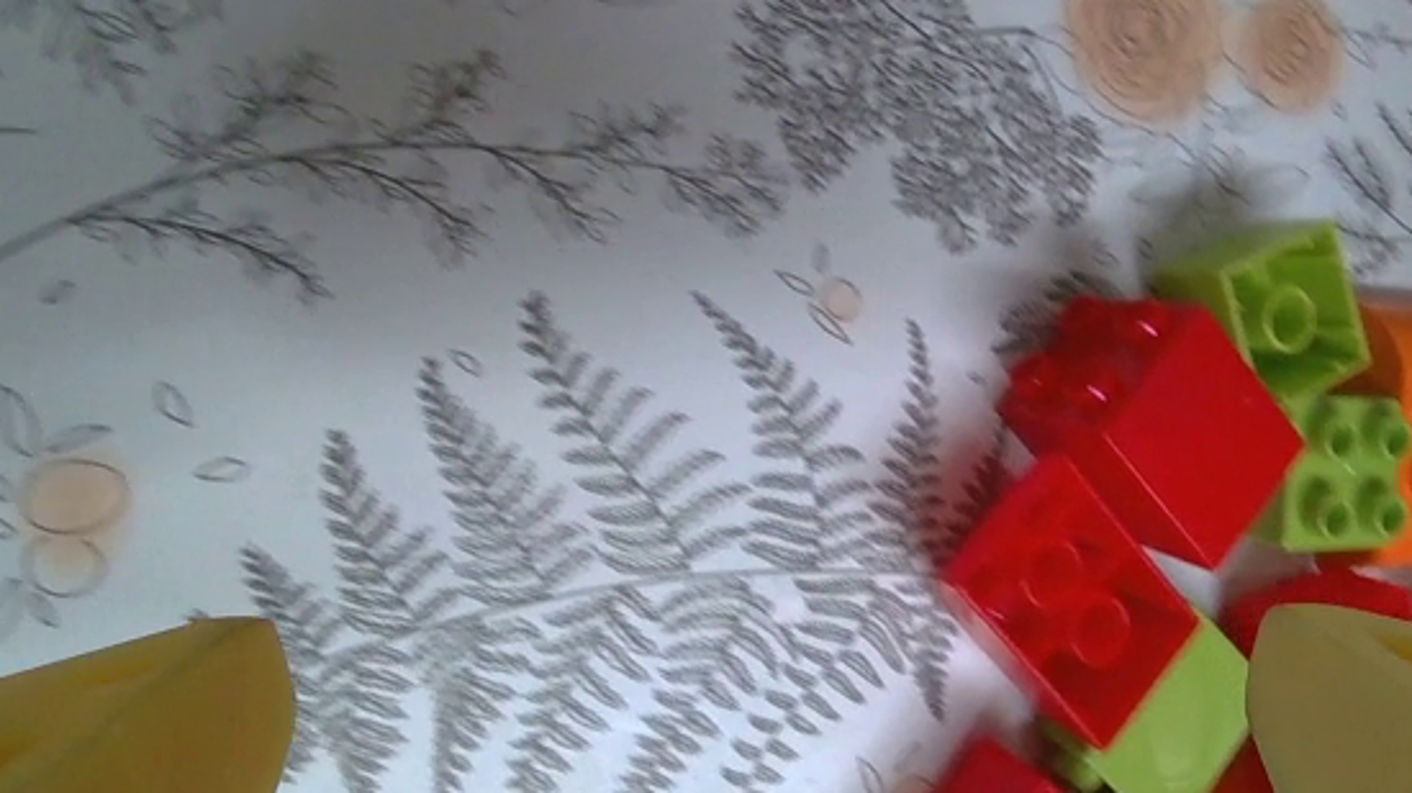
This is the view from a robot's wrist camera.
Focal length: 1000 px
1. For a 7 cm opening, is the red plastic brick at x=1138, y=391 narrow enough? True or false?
true
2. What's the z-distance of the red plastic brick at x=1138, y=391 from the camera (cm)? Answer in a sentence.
It's roughly 17.2 cm from the lens.
